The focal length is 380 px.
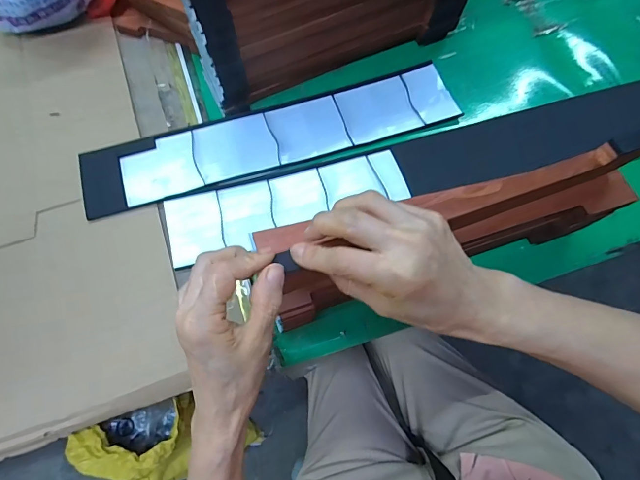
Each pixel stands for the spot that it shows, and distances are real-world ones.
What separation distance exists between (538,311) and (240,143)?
37.5 centimetres

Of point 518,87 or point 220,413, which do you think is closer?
point 220,413

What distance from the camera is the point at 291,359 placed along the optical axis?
1.306ft

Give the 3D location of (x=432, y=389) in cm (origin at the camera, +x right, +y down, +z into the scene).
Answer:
(15.6, 21.2, 55.4)

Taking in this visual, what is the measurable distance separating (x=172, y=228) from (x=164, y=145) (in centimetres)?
12.4

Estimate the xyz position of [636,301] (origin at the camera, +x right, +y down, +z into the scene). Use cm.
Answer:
(88.1, 17.3, 115.1)

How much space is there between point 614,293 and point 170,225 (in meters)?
1.263

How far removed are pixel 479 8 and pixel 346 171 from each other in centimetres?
35.2

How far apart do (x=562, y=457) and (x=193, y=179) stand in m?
0.537

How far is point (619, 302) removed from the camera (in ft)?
3.821

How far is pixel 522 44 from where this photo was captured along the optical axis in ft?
1.869

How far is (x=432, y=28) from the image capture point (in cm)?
54.1

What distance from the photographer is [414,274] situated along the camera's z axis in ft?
0.710

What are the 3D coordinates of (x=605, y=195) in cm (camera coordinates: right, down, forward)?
(26.0, -4.1, 37.4)

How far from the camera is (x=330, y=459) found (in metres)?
0.491

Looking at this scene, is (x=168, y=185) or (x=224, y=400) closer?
(x=224, y=400)

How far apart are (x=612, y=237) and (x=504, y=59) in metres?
0.284

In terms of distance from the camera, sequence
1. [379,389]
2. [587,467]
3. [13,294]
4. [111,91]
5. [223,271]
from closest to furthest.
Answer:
[223,271] < [13,294] < [587,467] < [111,91] < [379,389]

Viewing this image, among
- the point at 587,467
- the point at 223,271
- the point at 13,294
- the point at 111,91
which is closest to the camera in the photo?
the point at 223,271

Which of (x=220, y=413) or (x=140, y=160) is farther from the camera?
(x=140, y=160)

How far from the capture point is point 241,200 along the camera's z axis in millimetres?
449

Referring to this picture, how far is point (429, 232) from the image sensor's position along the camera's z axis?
236 mm

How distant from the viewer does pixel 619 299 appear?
116.5 centimetres
